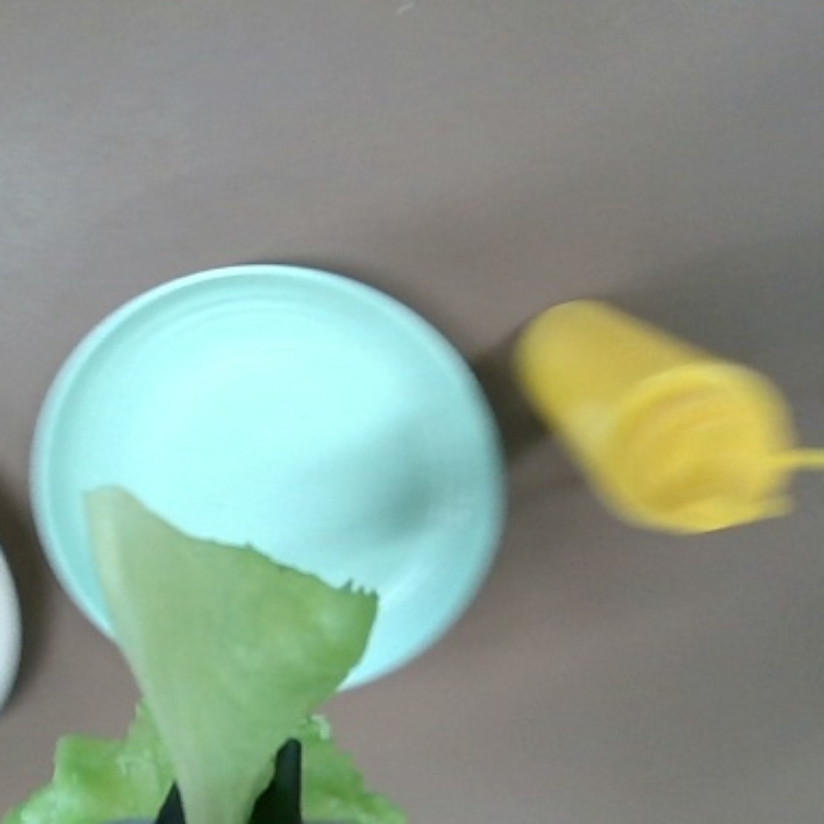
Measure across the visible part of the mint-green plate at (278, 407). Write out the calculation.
True size: about 19.9 cm
Opposite edges: (41, 415), (501, 516)
Size in pixels = sqrt((501 - 41)^2 + (516 - 415)^2) = 471 px
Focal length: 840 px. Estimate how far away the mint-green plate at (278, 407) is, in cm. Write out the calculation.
Depth = focal length * true size / size in pixels = 840 * 19.9 / 471 = 35.5 cm
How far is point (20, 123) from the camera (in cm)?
33.4
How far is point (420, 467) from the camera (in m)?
0.368
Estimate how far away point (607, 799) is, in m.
0.437
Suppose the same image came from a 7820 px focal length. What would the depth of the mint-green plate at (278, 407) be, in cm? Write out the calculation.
Depth = focal length * true size / size in pixels = 7820 * 19.9 / 471 = 330.4 cm
